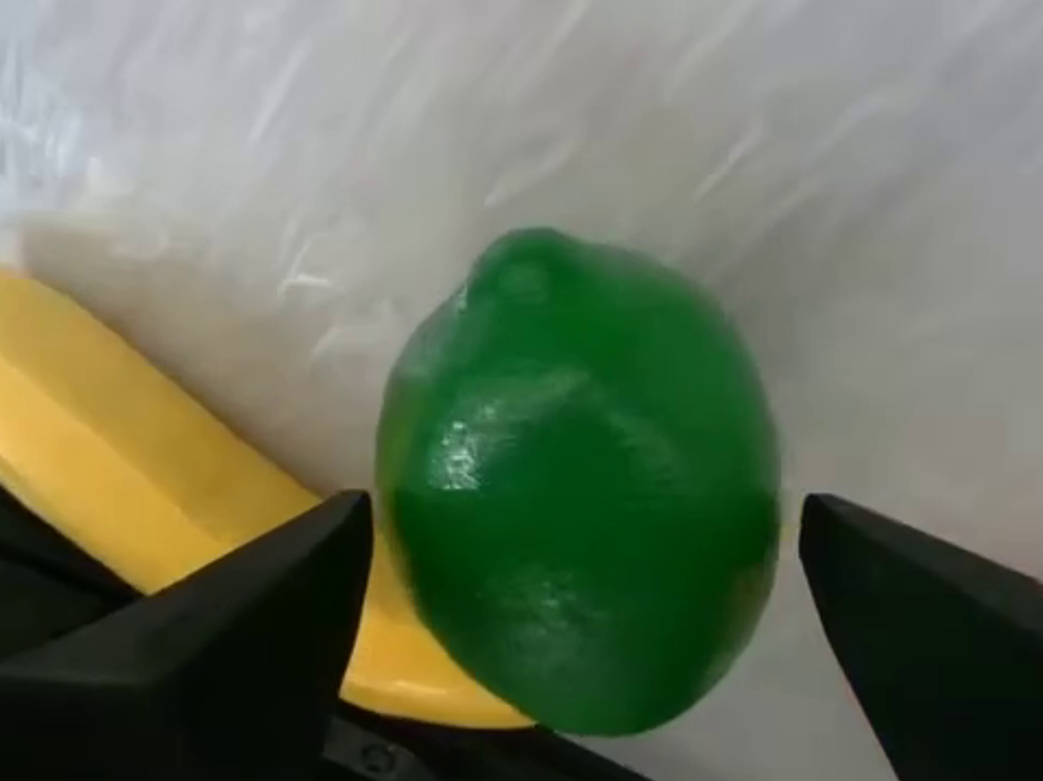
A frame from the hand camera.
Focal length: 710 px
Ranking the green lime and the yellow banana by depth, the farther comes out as the yellow banana.
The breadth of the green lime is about 7.1 cm.
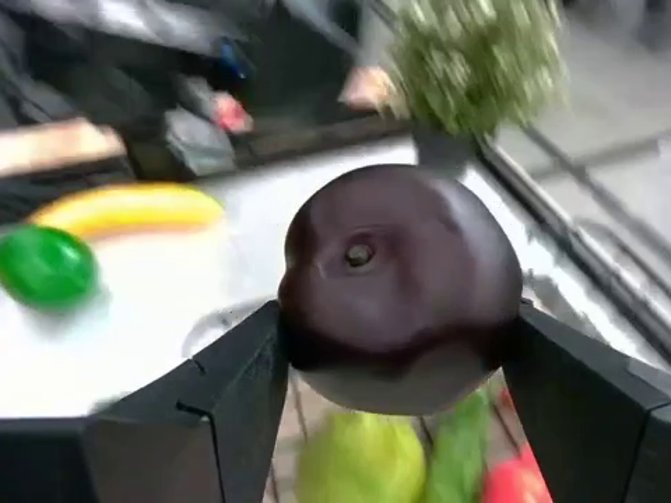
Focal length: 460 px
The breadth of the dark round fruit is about 5.1 cm.
